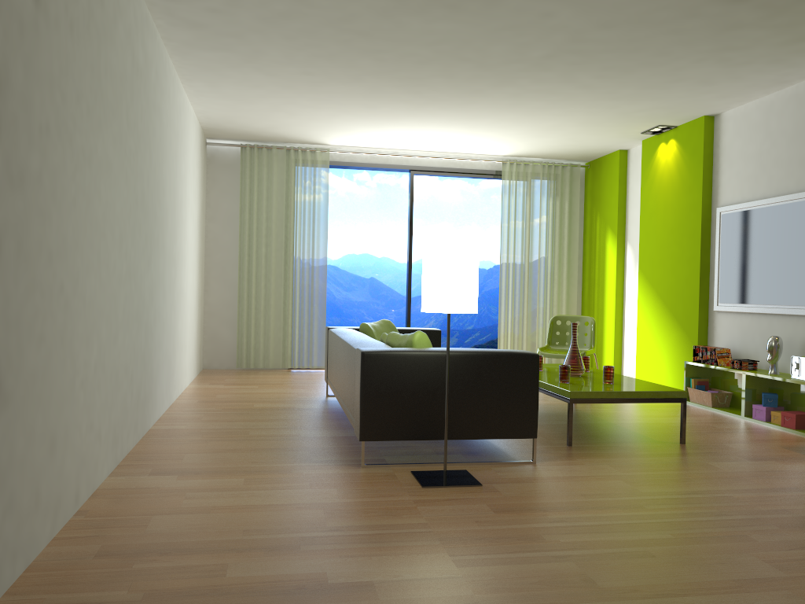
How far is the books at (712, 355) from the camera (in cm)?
610.8
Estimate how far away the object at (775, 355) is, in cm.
539.7
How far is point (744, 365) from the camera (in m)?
5.67
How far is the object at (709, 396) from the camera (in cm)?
613.3
